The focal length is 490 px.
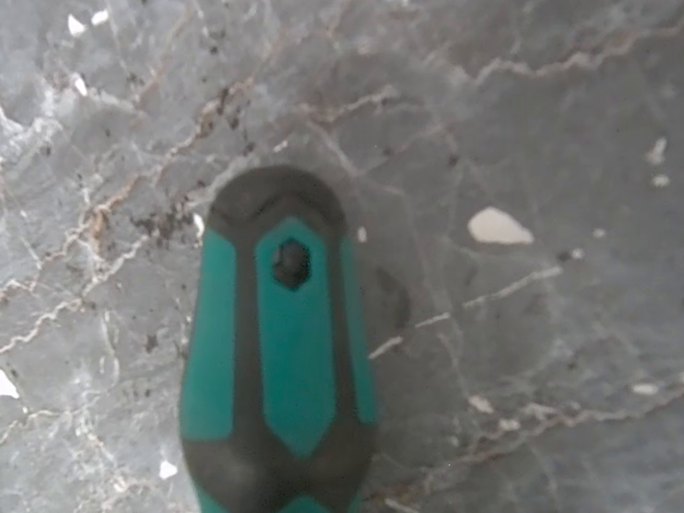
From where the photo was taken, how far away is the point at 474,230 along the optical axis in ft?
0.276

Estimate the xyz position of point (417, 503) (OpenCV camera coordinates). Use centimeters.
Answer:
(1.3, 4.2, 8.7)

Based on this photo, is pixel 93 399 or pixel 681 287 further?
pixel 93 399

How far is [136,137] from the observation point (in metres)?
0.095

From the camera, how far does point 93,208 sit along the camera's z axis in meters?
0.098

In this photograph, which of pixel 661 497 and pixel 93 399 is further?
pixel 93 399

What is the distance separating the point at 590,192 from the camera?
8.1 cm

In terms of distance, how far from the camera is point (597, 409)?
81 mm

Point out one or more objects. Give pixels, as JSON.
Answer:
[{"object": "screwdriver", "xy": [277, 411]}]

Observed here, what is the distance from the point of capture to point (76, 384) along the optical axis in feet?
0.331

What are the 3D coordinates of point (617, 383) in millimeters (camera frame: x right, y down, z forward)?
(42, 19, 81)

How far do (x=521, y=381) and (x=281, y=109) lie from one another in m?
0.059

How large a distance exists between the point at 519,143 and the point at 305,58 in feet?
0.122

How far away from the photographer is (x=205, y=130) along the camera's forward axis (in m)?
0.092

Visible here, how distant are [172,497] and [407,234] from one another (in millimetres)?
71

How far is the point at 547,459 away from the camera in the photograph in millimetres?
83

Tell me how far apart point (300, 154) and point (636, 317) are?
5.9 centimetres
